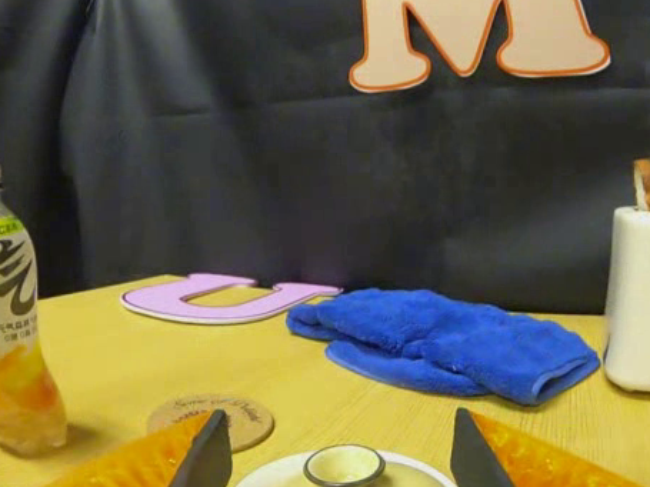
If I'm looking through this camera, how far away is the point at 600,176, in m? It's roughly 0.511 m from the lens.
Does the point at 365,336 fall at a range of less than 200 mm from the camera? No.
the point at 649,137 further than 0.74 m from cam No.
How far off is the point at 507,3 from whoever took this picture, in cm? 51.1 cm or so.
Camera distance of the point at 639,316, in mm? About 303 mm.
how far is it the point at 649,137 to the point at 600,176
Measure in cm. Somewhere around 9.0 cm.
